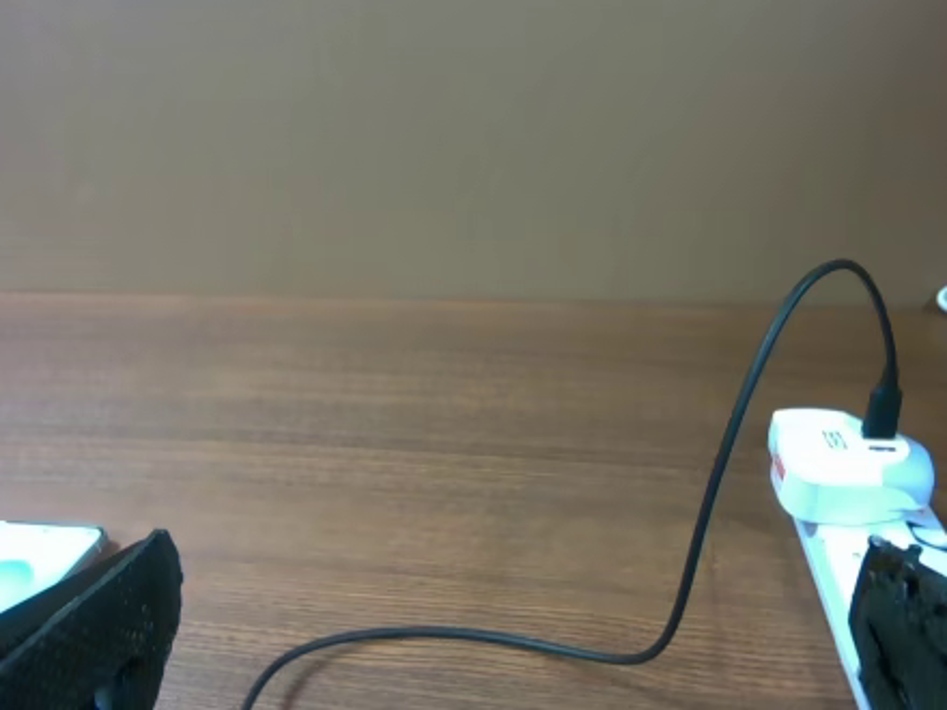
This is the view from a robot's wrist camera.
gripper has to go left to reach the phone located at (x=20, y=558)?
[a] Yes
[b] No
[a] Yes
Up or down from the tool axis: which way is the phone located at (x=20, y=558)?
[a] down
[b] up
[a] down
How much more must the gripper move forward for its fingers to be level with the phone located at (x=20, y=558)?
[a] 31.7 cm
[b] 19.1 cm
[b] 19.1 cm
